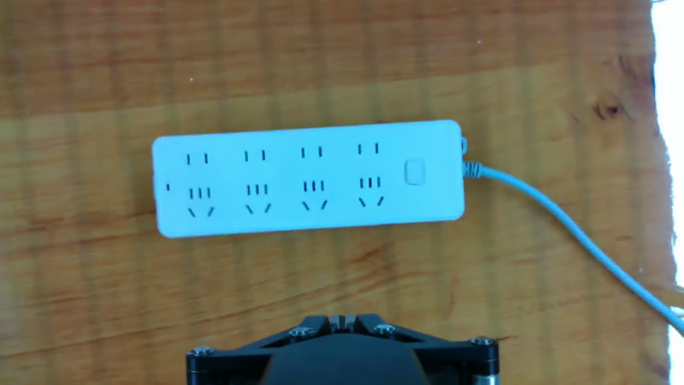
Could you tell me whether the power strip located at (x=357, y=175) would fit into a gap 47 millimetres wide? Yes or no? No
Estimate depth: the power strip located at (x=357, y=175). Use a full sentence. The distance between the lens and the power strip located at (x=357, y=175) is 353 millimetres.
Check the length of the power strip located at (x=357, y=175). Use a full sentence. The physical length of the power strip located at (x=357, y=175) comes to roughly 224 millimetres.
